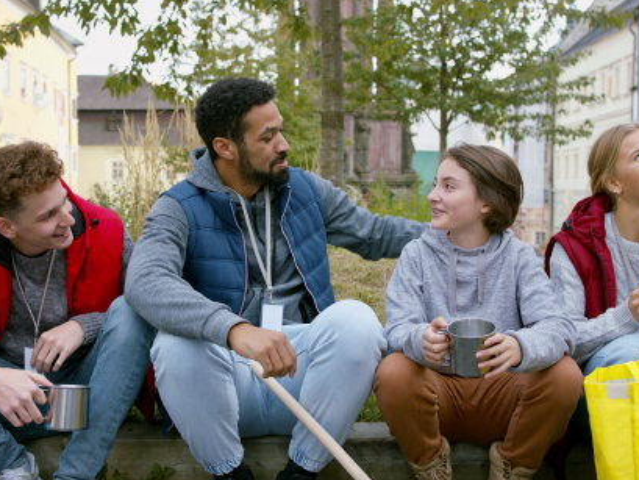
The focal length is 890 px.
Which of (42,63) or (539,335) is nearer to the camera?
(539,335)

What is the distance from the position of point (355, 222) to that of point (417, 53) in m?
13.6

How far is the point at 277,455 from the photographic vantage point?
2935mm

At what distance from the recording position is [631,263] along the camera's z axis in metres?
3.03

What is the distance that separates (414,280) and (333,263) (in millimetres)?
4457

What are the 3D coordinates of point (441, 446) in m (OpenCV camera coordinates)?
(0.37, 0.62, 2.68)

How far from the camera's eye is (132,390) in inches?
108

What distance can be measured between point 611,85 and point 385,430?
38.5 meters

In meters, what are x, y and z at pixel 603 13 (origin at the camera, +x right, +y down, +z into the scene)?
(2.62, -2.09, 8.25)

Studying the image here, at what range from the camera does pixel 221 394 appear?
8.60 ft

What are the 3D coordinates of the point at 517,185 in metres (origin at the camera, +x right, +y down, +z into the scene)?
(0.64, -0.18, 2.87)

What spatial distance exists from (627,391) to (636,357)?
0.48 m

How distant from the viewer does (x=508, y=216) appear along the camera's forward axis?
2.84m

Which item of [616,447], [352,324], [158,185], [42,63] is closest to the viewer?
[616,447]

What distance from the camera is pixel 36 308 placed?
2.93 meters

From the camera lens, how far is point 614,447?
7.34 feet

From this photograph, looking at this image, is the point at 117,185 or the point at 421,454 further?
the point at 117,185

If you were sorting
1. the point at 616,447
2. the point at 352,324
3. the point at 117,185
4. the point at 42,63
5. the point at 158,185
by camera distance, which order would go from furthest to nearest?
the point at 42,63 → the point at 117,185 → the point at 158,185 → the point at 352,324 → the point at 616,447

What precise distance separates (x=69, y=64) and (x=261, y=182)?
134ft

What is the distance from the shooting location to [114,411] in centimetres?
268

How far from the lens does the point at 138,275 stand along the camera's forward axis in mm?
2701

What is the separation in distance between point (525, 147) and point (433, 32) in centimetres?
3550

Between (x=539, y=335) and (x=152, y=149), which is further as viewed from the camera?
(x=152, y=149)
